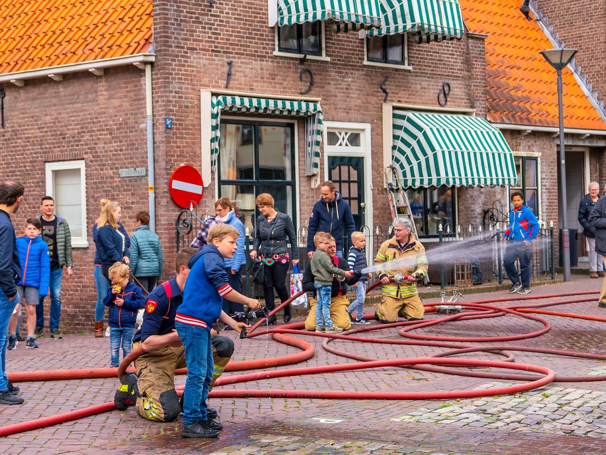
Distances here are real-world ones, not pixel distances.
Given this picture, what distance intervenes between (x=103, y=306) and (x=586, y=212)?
33.5 feet

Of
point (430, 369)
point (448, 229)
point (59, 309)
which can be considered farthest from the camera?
point (448, 229)

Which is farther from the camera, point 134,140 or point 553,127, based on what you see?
point 553,127

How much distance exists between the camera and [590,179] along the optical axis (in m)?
22.7

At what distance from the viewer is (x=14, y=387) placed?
8268mm

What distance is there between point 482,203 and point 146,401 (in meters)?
13.3

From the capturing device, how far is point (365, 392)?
7746mm

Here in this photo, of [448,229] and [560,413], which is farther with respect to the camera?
[448,229]

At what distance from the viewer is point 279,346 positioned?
36.8 ft

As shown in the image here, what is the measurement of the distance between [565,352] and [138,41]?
8568mm

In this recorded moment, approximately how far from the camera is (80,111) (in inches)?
612

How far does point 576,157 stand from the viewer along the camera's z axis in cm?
2285

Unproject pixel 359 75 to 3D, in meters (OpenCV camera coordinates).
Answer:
(1.05, -2.80, 17.21)

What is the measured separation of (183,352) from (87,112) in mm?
8749

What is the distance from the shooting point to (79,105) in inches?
613

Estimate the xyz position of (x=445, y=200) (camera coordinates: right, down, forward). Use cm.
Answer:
(293, -56, 1909)

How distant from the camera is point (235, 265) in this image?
12314mm

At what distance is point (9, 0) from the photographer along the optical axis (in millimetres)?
18402

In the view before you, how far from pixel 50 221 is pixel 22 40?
224 inches

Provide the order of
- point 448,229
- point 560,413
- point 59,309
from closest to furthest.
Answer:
point 560,413, point 59,309, point 448,229

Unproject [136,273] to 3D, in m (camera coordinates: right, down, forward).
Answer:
(-2.26, 0.62, 12.72)

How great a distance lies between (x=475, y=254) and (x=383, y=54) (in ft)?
13.9

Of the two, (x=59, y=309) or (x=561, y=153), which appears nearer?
(x=59, y=309)
